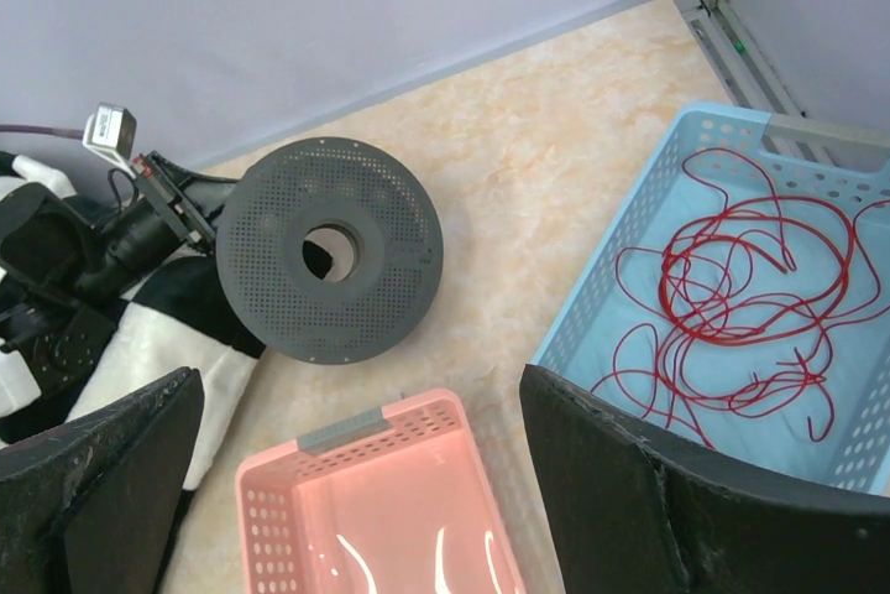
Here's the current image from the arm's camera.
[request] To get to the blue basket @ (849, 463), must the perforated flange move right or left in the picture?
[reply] right
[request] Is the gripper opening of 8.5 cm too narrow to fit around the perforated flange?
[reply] Yes.
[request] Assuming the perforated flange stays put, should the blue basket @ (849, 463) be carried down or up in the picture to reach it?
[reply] up
